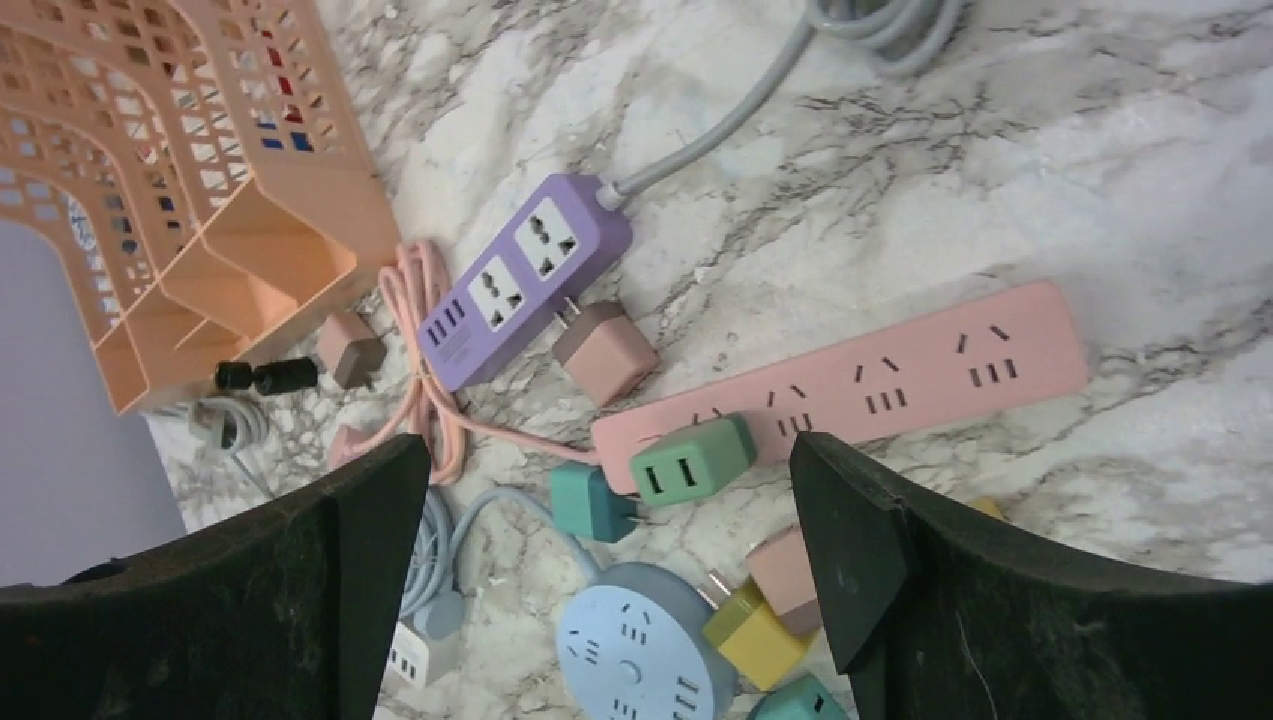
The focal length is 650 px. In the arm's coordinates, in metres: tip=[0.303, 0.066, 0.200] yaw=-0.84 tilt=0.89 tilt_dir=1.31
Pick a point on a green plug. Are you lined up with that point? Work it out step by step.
Green plug: pixel (700, 456)
Going straight down, the gripper lands at: (829, 353)
Error right in the picture ≈ -0.037 m
Error up in the picture ≈ -0.040 m
Picture right, in the arm's axes = (cos(yaw), sin(yaw)) = (cos(-0.84), sin(-0.84)) = (0.667, -0.745)
Picture up, in the arm's axes = (-sin(yaw), cos(yaw)) = (0.745, 0.667)
Move = error right × picture right + error up × picture up = -0.037 × (0.667, -0.745) + (-0.040) × (0.745, 0.667) = (-0.054, 0.001) m
Goal = tip + move = (0.303, 0.066) + (-0.054, 0.001) = (0.249, 0.067) m
Length of the move = √((-0.054)² + 0.001²) = 0.054 m
Lined up (within 0.02 m)? 0.054 ≥ 0.02, so no
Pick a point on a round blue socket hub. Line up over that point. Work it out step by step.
Round blue socket hub: pixel (643, 666)
Going straight down, the gripper lands at: (829, 353)
Error right in the picture ≈ -0.099 m
Error up in the picture ≈ -0.188 m
Picture right, in the arm's axes = (cos(yaw), sin(yaw)) = (cos(-0.84), sin(-0.84)) = (0.667, -0.745)
Picture up, in the arm's axes = (-sin(yaw), cos(yaw)) = (0.745, 0.667)
Move = error right × picture right + error up × picture up = -0.099 × (0.667, -0.745) + (-0.188) × (0.745, 0.667) = (-0.206, -0.052) m
Goal = tip + move = (0.303, 0.066) + (-0.206, -0.052) = (0.097, 0.014) m
Length of the move = √((-0.206)² + (-0.052)²) = 0.212 m
Already lined up (within 0.02 m)? 0.212 ≥ 0.02, so no
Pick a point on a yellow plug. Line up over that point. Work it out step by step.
Yellow plug: pixel (745, 630)
Going straight down, the gripper lands at: (829, 353)
Error right in the picture ≈ -0.038 m
Error up in the picture ≈ -0.146 m
Picture right, in the arm's axes = (cos(yaw), sin(yaw)) = (cos(-0.84), sin(-0.84)) = (0.667, -0.745)
Picture up, in the arm's axes = (-sin(yaw), cos(yaw)) = (0.745, 0.667)
Move = error right × picture right + error up × picture up = -0.038 × (0.667, -0.745) + (-0.146) × (0.745, 0.667) = (-0.134, -0.069) m
Goal = tip + move = (0.303, 0.066) + (-0.134, -0.069) = (0.169, -0.003) m
Length of the move = √((-0.134)² + (-0.069)²) = 0.151 m
Already lined up (within 0.02 m)? 0.151 ≥ 0.02, so no
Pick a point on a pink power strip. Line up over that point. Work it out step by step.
Pink power strip: pixel (984, 359)
Going straight down, the gripper lands at: (829, 353)
Error right in the picture ≈ 0.060 m
Error up in the picture ≈ 0.003 m
Picture right, in the arm's axes = (cos(yaw), sin(yaw)) = (cos(-0.84), sin(-0.84)) = (0.667, -0.745)
Picture up, in the arm's axes = (-sin(yaw), cos(yaw)) = (0.745, 0.667)
Move = error right × picture right + error up × picture up = 0.060 × (0.667, -0.745) + 0.003 × (0.745, 0.667) = (0.042, -0.043) m
Goal = tip + move = (0.303, 0.066) + (0.042, -0.043) = (0.345, 0.023) m
Length of the move = √(0.042² + (-0.043)²) = 0.060 m
Already lined up (within 0.02 m)? 0.060 ≥ 0.02, so no
